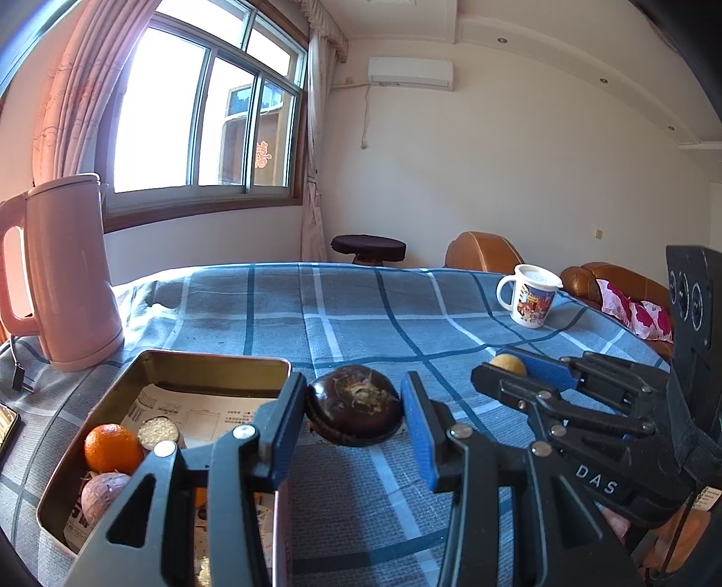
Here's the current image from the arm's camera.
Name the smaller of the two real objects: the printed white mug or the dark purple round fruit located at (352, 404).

The dark purple round fruit.

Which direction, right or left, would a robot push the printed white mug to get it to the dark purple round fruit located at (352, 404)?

Left.

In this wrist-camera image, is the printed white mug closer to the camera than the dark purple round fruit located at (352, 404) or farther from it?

Farther.

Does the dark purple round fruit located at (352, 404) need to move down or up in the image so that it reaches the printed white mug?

Up.

